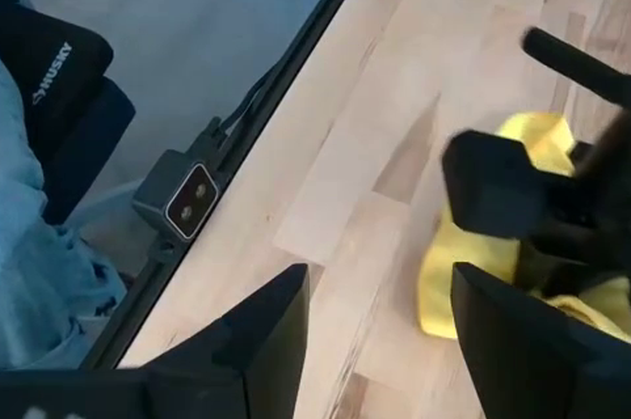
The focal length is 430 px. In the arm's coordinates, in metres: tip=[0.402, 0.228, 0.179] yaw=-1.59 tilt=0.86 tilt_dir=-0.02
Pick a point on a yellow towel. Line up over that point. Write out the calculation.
Yellow towel: pixel (601, 307)
Spot straight below the gripper: (355, 374)
Offset right in the picture ≈ 0.121 m
Offset up in the picture ≈ 0.023 m
Picture right, in the arm's axes = (cos(yaw), sin(yaw)) = (cos(-1.59), sin(-1.59)) = (-0.019, -1.000)
Picture up, in the arm's axes = (-sin(yaw), cos(yaw)) = (1.000, -0.019)
Move = offset right × picture right + offset up × picture up = 0.121 × (-0.019, -1.000) + 0.023 × (1.000, -0.019) = (0.021, -0.121) m
New position = tip + move = (0.402, 0.228) + (0.021, -0.121) = (0.423, 0.107) m
Distance to move = √(0.021² + (-0.121)²) = 0.123 m
Already lined up (within 0.02 m)? 0.123 ≥ 0.02, so no
